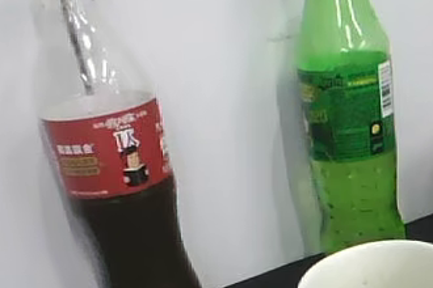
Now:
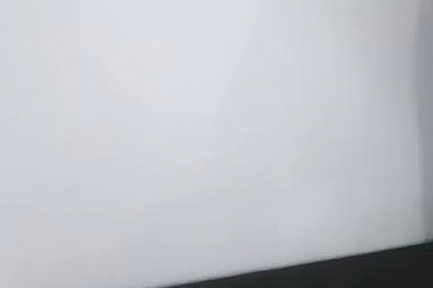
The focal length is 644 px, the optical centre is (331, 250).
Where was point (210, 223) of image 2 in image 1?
out of view
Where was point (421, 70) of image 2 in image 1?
[54, 238]
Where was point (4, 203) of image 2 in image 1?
out of view
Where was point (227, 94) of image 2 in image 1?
out of view
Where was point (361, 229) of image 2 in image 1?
out of view
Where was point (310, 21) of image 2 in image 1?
out of view
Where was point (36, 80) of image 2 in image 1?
out of view
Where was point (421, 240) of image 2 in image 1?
out of view
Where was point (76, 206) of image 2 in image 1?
out of view
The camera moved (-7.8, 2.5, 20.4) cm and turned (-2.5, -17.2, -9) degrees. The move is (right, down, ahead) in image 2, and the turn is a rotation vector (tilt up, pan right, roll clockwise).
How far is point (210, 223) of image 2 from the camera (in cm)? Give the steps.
Match in image 1: out of view, so can't triangulate
Depth ~ 26.4 cm
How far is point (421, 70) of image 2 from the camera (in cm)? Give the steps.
Match in image 1: (54, 238)
Lens distortion: small
Without the rotation = (54, 238) rotated by (2.5, 17.2, 9) degrees = (268, 186)
Shift in x = 268 - 421 = -153 px
Pixels from centre = 268 - 331 = -63 px
Depth = (focal length * move right - pixels from centre * move ahead) / shift = (644 * (-7.8) - (-63) * 20.4) / (-153) = (-5023.2 - (-1285.2)) / (-153) = -3738 / (-153) = 24.4 cm
